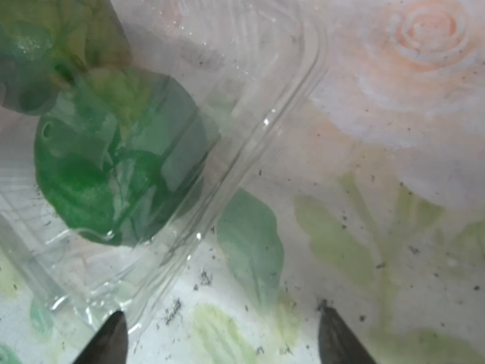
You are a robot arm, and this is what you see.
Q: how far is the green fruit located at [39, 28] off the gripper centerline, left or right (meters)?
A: Approximately 0.079 m to the left.
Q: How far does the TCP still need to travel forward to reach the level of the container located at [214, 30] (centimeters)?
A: The container located at [214, 30] is 12.4 cm ahead.
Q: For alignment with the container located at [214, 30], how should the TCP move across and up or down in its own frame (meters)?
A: You'd move 0.005 m to the left and 0.056 m up.
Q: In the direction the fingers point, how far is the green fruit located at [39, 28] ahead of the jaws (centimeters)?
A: The green fruit located at [39, 28]: 8.2 cm.
